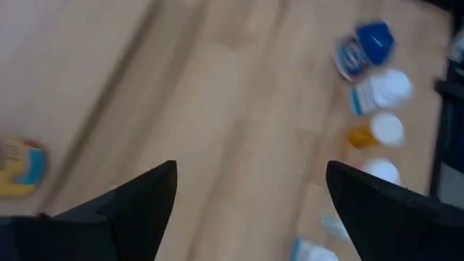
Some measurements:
**Question:** When the gripper slides sideways to push the white bottle near (382,91), which side of the gripper trails, right or left, from the camera's view? Return JSON.
**Answer:** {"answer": "left"}

**Question:** Which answer, right or left, is the mistaken side of the gripper where the white bottle near (382,91) sits in the camera view? Return JSON.
**Answer:** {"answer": "left"}

